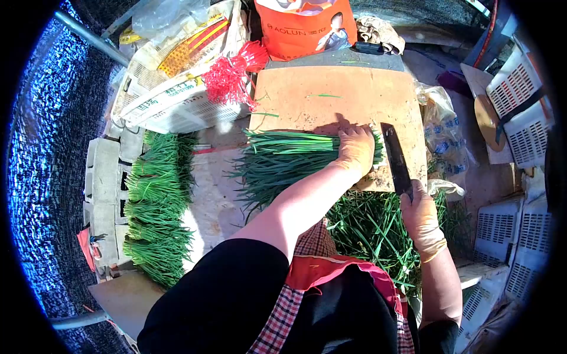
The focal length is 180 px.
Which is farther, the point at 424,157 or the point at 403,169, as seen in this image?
the point at 424,157

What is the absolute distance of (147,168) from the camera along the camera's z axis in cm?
82.0

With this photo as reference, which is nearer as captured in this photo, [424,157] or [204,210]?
[424,157]

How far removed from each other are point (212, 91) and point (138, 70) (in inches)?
26.28

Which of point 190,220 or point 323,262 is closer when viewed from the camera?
point 323,262

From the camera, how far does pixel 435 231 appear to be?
20.9 cm

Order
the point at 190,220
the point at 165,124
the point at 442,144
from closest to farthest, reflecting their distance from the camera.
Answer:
the point at 442,144 < the point at 165,124 < the point at 190,220

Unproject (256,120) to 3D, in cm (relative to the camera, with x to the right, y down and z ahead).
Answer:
(-8.7, -16.6, 56.0)

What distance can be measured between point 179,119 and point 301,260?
0.812 meters

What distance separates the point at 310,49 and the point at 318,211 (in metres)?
0.523

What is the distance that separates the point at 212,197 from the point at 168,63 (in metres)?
0.801

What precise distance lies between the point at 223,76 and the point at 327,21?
31.9cm

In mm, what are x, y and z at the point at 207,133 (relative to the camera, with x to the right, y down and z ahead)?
(-401, -203, 888)

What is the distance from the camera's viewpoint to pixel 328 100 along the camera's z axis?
0.507 metres

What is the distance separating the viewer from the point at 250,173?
18.53 inches

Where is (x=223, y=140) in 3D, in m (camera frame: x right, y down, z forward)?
(-0.297, -0.156, 0.861)

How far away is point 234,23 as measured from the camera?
0.437m

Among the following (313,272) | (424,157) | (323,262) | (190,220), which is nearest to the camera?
(313,272)

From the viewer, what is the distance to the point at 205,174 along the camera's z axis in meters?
0.856

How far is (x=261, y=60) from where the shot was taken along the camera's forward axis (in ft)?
1.613

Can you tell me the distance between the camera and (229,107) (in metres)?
0.725

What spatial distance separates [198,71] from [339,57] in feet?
1.577

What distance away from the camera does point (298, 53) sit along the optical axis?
0.531m
